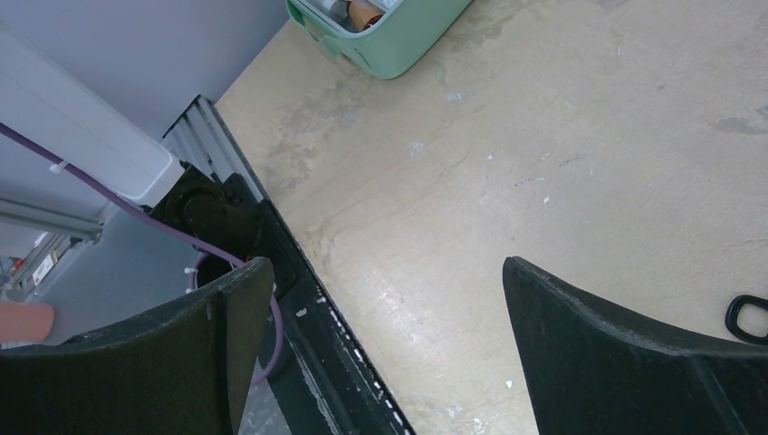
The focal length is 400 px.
### What's the sideways correction so the jaws line up with the small green box at column 385, row 49?
5 mm to the left

### Robot self-check: advance 500 mm in gripper direction; still short of the small green box at column 385, row 49? True or false?
False

